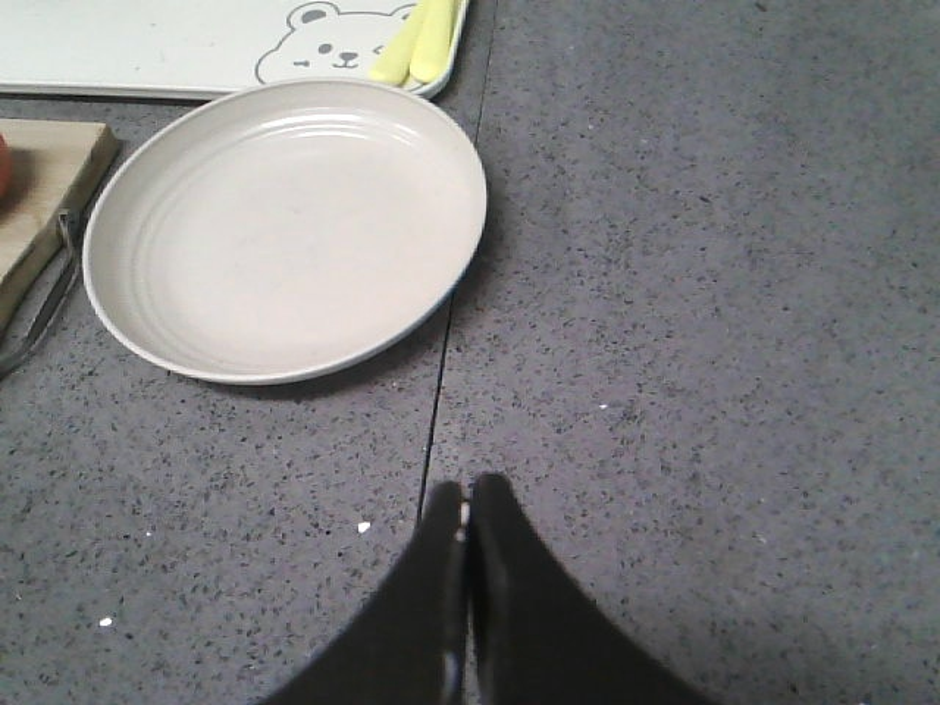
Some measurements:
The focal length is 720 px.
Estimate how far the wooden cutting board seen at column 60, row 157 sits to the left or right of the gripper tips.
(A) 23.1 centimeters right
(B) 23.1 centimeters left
B
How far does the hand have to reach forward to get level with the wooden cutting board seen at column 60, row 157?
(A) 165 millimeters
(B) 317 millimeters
B
